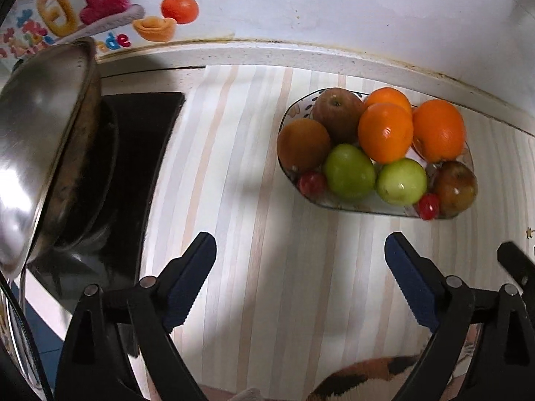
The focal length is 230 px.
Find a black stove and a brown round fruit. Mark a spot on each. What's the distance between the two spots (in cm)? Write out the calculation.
Black stove: at (108, 215), depth ≈ 23.1 cm
Brown round fruit: at (304, 141), depth ≈ 21.7 cm
Gap in the image plane ≈ 28.6 cm
Depth gap = 23.1 - 21.7 = 1.4 cm
Straight-line distance = √(gap in the image plane² + depth gap²) = √(28.6² + 1.4²) = 28.6 cm
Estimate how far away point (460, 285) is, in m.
0.06
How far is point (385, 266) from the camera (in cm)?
24.2
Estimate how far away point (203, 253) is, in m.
0.10
